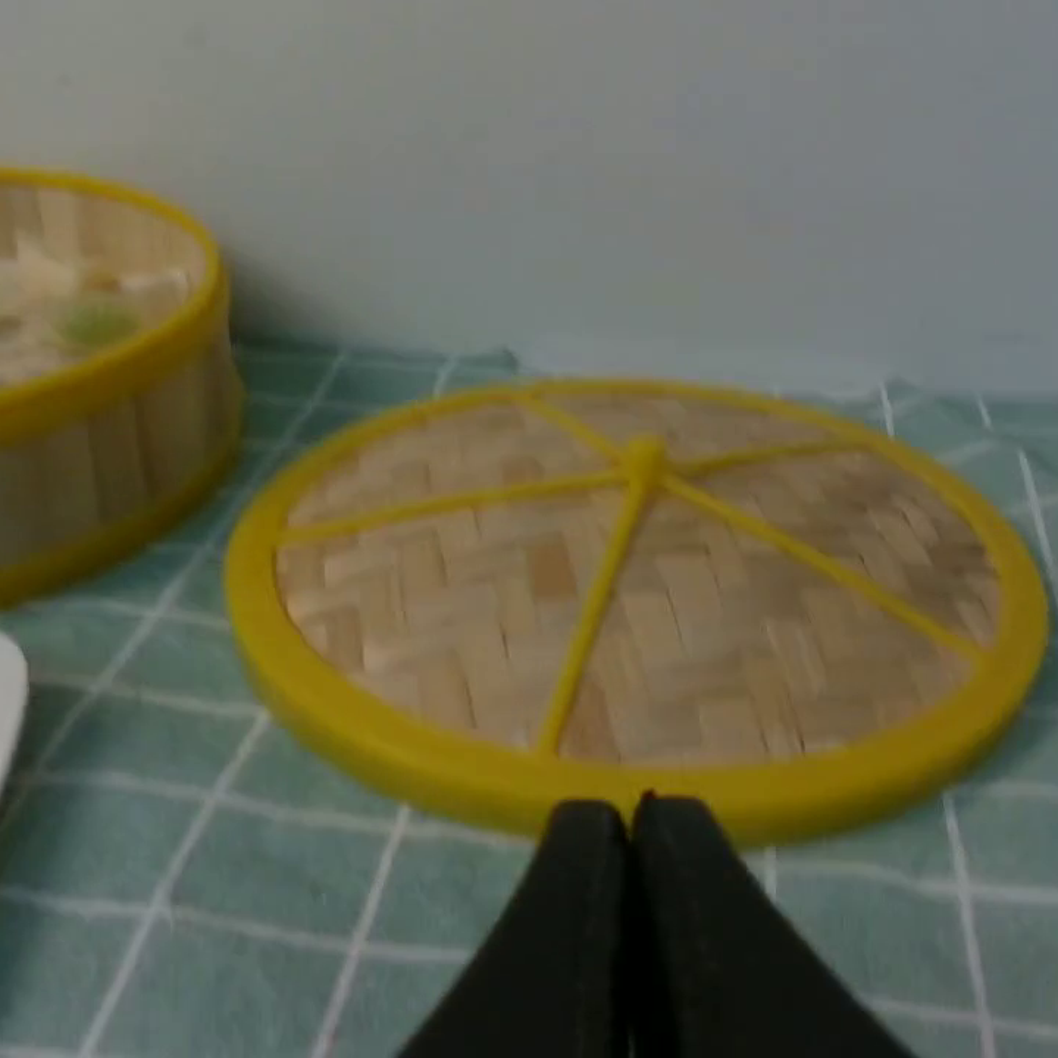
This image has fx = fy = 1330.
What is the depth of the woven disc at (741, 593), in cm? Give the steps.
True size ≈ 24.9 cm
Endpoints: (235, 614), (1033, 581)
Apparent size = √((1033 - 235)² + (614 - 581)²) = 799 px
Distance from the camera = focal length × true size / apparent size = 1330 × 24.9 / 799 = 41.4 cm
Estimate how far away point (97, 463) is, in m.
0.422
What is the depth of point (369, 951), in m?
0.306
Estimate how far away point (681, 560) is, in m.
0.398
